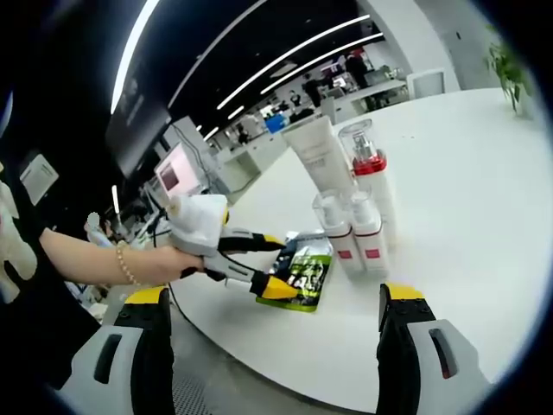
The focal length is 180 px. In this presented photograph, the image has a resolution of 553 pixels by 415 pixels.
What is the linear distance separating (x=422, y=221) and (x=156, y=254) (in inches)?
15.27

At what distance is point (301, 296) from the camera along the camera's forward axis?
0.773ft

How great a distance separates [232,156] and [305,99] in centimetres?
262.7

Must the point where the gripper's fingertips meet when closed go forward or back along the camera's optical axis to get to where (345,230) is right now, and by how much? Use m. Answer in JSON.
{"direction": "forward", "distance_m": 0.046}

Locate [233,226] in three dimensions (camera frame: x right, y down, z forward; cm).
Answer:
(-13.2, 5.6, 59.6)

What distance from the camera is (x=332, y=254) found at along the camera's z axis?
0.272 meters

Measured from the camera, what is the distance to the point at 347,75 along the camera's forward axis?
322.9 cm

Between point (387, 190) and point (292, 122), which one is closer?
point (387, 190)

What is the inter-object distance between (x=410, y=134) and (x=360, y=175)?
44.5 cm

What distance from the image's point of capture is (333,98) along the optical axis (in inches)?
69.87

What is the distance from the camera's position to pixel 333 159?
0.195 meters

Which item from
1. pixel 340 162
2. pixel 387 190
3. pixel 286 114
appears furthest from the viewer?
pixel 286 114

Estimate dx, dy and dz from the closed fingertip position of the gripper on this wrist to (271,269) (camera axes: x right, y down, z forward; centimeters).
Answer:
(-1.5, 5.3, 19.1)

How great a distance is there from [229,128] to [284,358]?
17.852 feet

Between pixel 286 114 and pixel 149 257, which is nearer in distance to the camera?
pixel 149 257

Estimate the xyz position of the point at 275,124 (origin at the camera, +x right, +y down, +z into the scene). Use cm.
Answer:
(2.4, -136.3, 272.2)

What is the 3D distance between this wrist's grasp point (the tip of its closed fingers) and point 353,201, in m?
0.089

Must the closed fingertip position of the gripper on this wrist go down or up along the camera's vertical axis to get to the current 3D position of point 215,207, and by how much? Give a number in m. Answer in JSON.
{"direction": "up", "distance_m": 0.058}

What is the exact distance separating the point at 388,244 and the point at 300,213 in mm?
239

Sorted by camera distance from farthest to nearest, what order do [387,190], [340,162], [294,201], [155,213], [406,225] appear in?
1. [155,213]
2. [294,201]
3. [406,225]
4. [340,162]
5. [387,190]

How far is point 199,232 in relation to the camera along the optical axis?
207mm

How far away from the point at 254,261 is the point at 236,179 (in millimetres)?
3490

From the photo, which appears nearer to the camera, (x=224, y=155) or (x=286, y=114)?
(x=286, y=114)

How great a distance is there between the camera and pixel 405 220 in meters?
0.229

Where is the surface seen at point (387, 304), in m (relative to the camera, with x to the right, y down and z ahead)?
(0.059, 0.050, 0.072)

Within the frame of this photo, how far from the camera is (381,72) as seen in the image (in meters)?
2.338

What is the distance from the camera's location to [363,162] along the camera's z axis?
170 millimetres
